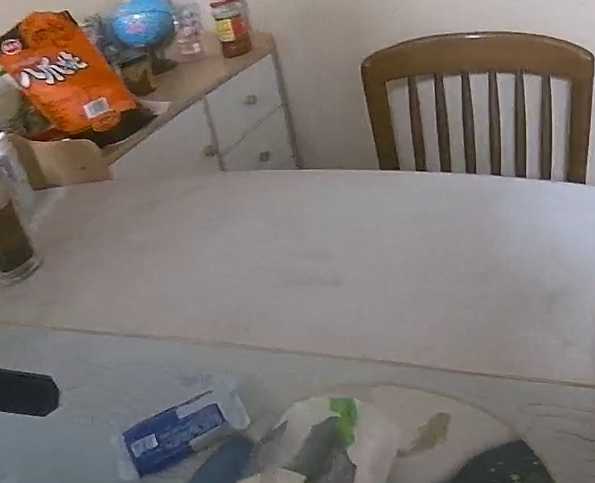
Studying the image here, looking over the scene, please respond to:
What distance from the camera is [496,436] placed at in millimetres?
347

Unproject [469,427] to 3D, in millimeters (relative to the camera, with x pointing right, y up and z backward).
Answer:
(109, -118, -359)

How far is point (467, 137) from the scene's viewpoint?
122.5 cm

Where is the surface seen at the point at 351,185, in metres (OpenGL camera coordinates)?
(0.060, 0.065, -0.681)

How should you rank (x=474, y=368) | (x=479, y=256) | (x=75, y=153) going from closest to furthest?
(x=474, y=368) < (x=479, y=256) < (x=75, y=153)

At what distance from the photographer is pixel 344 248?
22.48 inches

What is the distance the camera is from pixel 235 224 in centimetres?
66.1

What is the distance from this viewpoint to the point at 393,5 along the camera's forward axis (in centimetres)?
118.9

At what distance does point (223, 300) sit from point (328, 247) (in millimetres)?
113

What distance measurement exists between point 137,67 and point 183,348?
0.886 meters

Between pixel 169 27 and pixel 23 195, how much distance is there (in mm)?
642

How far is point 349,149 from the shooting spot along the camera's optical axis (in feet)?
4.668

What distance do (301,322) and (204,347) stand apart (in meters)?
0.084

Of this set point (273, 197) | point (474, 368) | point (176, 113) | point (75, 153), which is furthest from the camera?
point (176, 113)

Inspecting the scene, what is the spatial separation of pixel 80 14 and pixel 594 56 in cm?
108.8

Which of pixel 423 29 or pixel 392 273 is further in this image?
pixel 423 29

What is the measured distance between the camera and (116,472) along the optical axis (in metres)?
0.393

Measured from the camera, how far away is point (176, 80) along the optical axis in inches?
49.09

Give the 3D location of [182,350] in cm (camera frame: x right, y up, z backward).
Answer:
(-9.7, -8.9, -49.3)

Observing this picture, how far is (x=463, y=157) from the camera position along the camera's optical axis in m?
1.263

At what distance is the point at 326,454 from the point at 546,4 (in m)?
1.060

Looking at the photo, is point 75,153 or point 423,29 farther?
point 423,29

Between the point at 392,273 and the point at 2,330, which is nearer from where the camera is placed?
the point at 392,273
